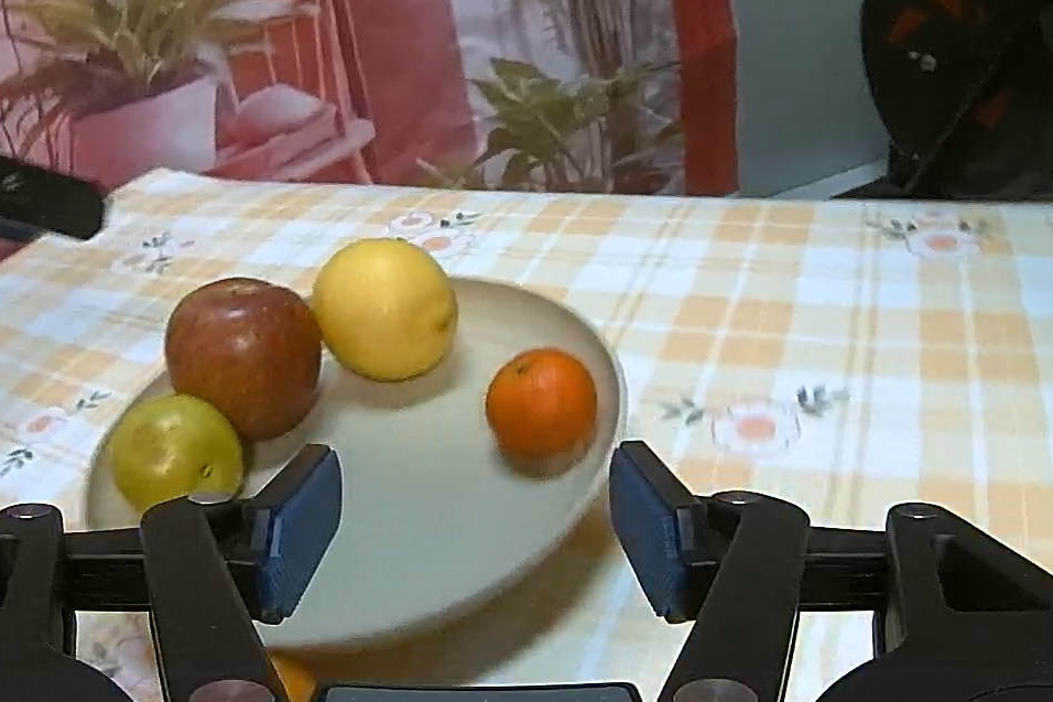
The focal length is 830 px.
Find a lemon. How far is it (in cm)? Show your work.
Location: (384, 308)
Opposite edges: (361, 241), (411, 380)
Size in the image = sqrt((411 - 361)^2 + (380 - 241)^2) = 148 px
True size: about 5.8 cm
Depth = focal length * true size / size in the image = 830 * 5.8 / 148 = 32.5 cm
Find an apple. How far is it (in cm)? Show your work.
Location: (245, 341)
Opposite edges: (180, 302), (315, 402)
Size in the image = sqrt((315 - 180)^2 + (402 - 302)^2) = 168 px
True size: about 6.4 cm
Depth = focal length * true size / size in the image = 830 * 6.4 / 168 = 31.6 cm
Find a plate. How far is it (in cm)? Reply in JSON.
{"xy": [404, 544], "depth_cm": 25.4}
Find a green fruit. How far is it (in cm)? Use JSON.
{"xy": [175, 451], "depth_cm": 25.9}
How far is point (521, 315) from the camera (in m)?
0.332
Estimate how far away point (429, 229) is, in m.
0.479
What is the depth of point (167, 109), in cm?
71.9
